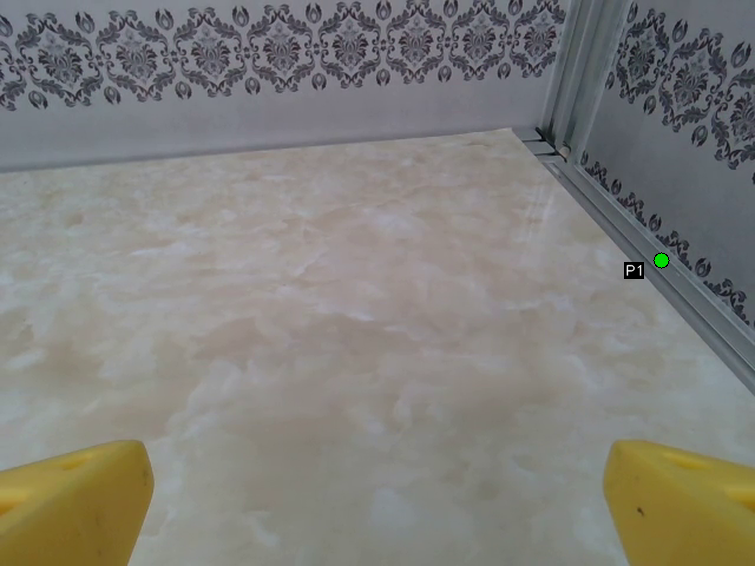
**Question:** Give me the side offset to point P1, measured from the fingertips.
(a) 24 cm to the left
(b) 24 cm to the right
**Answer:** b

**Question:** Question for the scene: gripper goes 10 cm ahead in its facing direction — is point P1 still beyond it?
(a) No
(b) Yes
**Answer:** b

